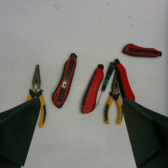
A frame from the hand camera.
Of the point at <70, 19> and the point at <45, 116>, which is a longer way from the camera?
The point at <70, 19>
Of the red utility knife @ <92, 89> and the point at <12, 132>, which is a longer way from the camera?
The red utility knife @ <92, 89>
Of the point at <6, 111> and the point at <123, 73>, which is a longer way from the camera?
The point at <123, 73>
